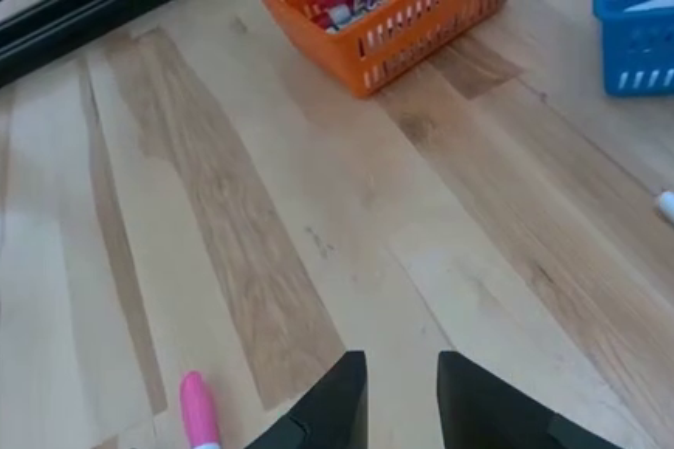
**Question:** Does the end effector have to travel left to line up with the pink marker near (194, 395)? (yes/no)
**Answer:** Yes.

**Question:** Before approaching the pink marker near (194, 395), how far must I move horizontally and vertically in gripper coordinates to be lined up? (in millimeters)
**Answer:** Left 84 mm, down 75 mm.

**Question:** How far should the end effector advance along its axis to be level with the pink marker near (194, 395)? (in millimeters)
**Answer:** 103 mm.

